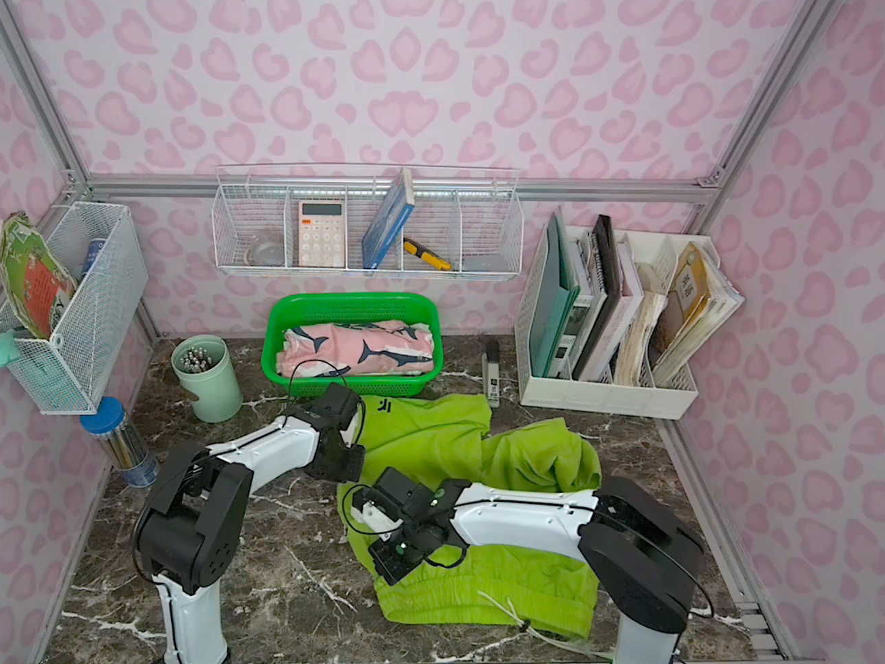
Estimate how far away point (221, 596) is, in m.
0.85
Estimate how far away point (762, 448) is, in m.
0.91
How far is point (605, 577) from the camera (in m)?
0.48
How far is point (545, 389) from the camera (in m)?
1.03
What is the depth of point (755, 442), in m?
0.93
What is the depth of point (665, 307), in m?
1.01
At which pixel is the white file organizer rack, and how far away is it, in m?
(607, 318), 0.906 m
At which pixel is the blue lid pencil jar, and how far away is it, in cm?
(120, 444), 87.9 cm
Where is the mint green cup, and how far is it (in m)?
(202, 365), 0.945 m
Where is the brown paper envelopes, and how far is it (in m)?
(705, 299), 0.924 m
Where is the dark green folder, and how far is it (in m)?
(555, 300), 0.898 m
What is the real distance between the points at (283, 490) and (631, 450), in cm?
69.3
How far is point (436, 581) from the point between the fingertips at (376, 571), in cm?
10.0
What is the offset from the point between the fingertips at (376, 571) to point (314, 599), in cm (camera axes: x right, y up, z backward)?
-10.3, -4.0, 1.7
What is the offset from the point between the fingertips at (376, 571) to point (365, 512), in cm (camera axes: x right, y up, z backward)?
-1.9, 11.0, 3.9
